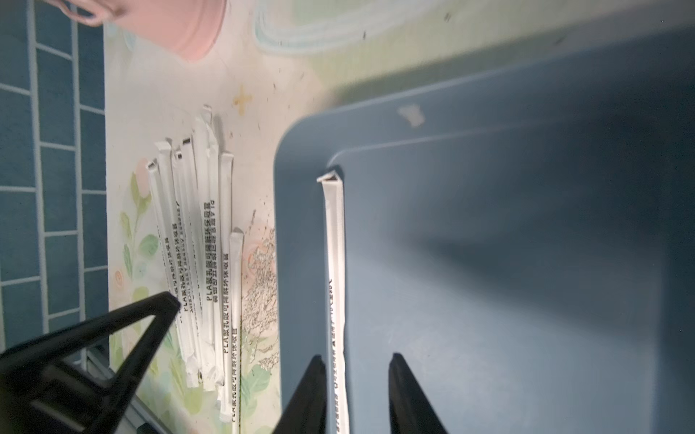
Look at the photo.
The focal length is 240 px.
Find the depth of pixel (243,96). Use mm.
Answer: 212 millimetres.
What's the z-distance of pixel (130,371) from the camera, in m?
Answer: 0.128 metres.
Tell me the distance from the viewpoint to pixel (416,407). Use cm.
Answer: 6.7 centimetres.
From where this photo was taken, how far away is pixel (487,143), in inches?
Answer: 5.0 inches.
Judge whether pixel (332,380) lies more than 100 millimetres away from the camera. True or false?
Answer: True.
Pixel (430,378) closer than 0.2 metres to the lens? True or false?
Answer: True.
